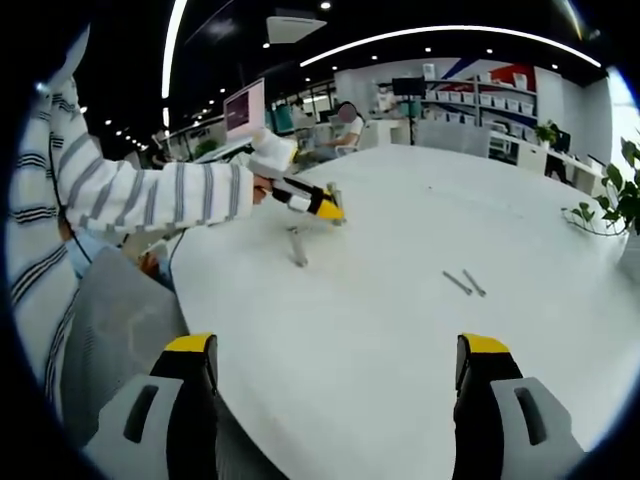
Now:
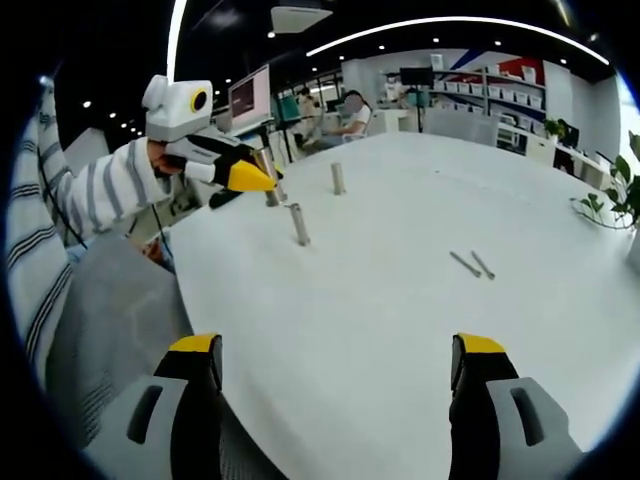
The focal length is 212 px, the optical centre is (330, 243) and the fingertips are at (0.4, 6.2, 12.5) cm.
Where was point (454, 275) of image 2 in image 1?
[446, 293]
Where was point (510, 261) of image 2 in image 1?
[502, 276]
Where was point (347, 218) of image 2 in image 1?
[343, 239]
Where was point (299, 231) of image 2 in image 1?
[296, 252]
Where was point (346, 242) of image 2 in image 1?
[343, 263]
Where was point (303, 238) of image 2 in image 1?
[301, 259]
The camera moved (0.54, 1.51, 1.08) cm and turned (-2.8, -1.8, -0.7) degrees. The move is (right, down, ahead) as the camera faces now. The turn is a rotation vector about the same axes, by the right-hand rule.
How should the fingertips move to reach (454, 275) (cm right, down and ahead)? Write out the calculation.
Same point in image 1: (446, 293)
Lens distortion: too large to triangulate
Depth by eye ≈ 21.3 cm
Right of the camera ≈ 14.2 cm
Down from the camera ≈ 3.6 cm
Offset = (right, down, depth) - fingertips = (14.2, 3.6, 21.3) - (0.4, 6.2, 12.5) = (13.8, -2.6, 8.8) cm
If I closed now, would that point be between the fingertips? no
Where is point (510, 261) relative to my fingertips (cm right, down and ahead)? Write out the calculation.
Same point in image 1: (502, 276)
Lens distortion: too large to triangulate
Depth by eye ≈ 20.5 cm
Right of the camera ≈ 23.7 cm
Down from the camera ≈ 2.3 cm
Offset = (right, down, depth) - fingertips = (23.7, 2.3, 20.5) - (0.4, 6.2, 12.5) = (23.3, -3.9, 8.0) cm
If I closed now, would that point be between the fingertips? no
